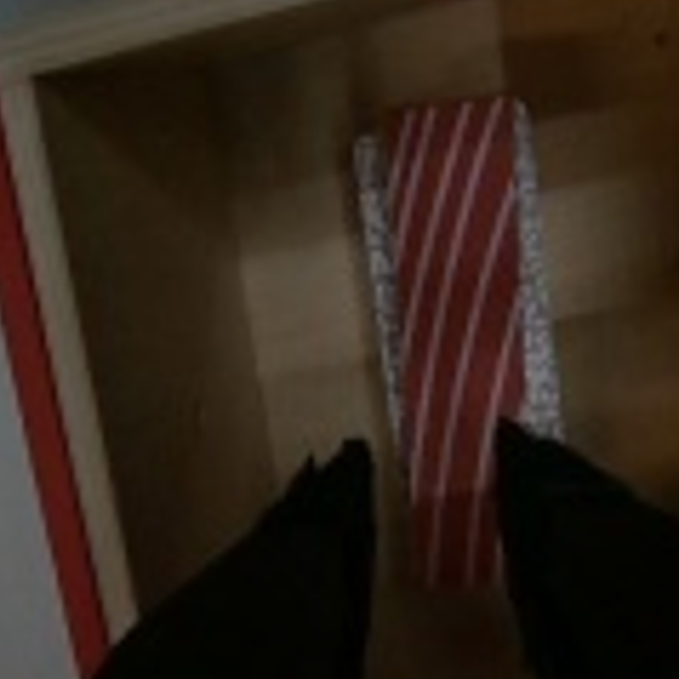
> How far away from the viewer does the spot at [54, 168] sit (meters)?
0.134 m, roughly.
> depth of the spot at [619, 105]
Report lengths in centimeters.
Depth: 19.8 cm.
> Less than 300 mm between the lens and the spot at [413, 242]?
Yes.
